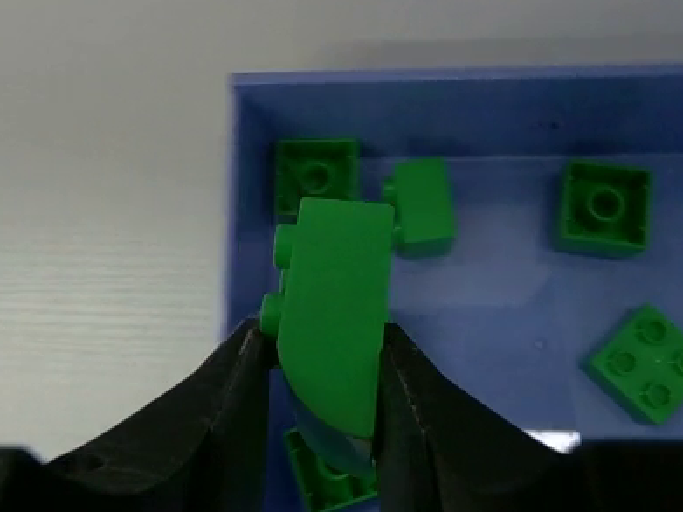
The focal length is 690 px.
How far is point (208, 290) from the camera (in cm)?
29.1
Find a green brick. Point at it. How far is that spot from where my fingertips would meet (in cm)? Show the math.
Where the fingertips would meet: at (319, 336), depth ≈ 14.9 cm
Green brick: at (648, 366), depth ≈ 24.8 cm
Forward = object depth - fingertip depth = 24.8 - 14.9 = 9.9 cm
Right of the fingertips ≈ 12.0 cm
Down from the fingertips ≈ 2.5 cm
Distance = sqrt(forward^2 + right^2 + down^2) = sqrt(9.9^2 + 12.0^2 + 2.5^2) = 15.8 cm
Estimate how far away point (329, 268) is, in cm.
13.4
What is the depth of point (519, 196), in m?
0.28
